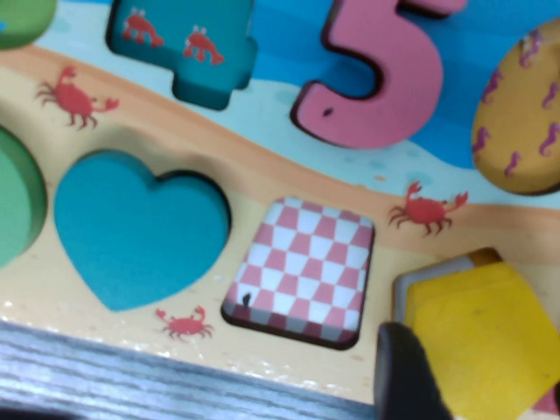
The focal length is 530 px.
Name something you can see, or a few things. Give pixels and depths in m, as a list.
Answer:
- teal heart (136, 227): 0.089 m
- checkered square hollow (302, 272): 0.102 m

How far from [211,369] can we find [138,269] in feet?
0.105

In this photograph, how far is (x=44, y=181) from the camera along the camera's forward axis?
3.61 inches

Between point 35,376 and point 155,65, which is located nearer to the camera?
point 155,65

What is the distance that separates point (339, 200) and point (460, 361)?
0.118 feet

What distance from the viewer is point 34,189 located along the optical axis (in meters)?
0.089

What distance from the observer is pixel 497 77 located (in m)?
0.092

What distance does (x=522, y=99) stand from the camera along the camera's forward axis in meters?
0.093

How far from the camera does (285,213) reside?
98 mm

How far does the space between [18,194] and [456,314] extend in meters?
0.077

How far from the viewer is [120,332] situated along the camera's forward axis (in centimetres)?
10.1

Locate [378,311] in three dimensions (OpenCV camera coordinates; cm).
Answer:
(2.0, 1.8, 10.1)

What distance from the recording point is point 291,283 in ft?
0.336

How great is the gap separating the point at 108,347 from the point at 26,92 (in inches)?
2.08

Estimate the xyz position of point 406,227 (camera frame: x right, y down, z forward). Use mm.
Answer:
(24, 2, 96)

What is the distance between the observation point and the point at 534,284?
0.328 ft

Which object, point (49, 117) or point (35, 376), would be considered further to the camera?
point (35, 376)
